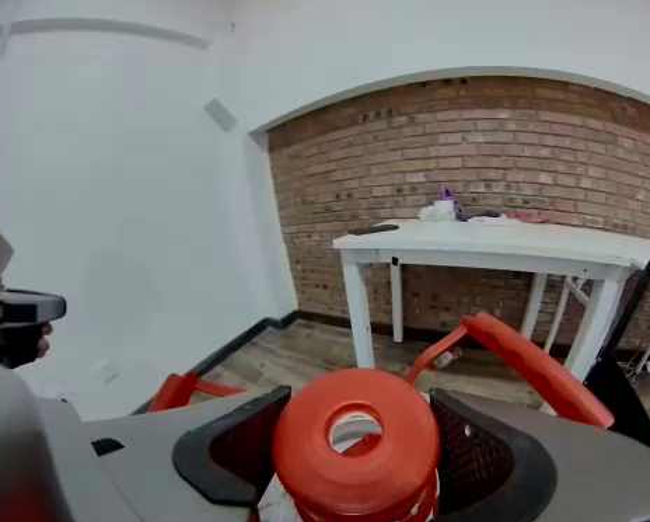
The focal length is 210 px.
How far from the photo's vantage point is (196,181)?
120.9cm

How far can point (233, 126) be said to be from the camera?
127.2 cm

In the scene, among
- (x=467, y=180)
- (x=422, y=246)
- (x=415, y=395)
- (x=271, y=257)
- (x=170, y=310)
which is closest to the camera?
(x=415, y=395)

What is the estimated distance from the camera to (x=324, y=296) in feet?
4.945

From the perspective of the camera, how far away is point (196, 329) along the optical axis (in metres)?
1.214

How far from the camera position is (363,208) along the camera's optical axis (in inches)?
45.65

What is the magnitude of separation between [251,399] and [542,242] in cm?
63.9

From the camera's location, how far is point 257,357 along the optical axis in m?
1.309

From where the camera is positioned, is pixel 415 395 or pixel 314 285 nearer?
pixel 415 395

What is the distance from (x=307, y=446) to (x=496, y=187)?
111.7 cm

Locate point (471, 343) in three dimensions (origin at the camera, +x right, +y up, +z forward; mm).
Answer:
(832, -457, 974)

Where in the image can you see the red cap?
[355,455]

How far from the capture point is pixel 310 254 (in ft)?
4.810

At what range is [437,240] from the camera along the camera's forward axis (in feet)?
1.523

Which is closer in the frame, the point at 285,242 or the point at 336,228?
the point at 336,228

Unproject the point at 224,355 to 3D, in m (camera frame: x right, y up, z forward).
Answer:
(-0.709, -0.628, 1.332)

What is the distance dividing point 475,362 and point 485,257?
0.843 meters

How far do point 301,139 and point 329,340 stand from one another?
1.293 meters
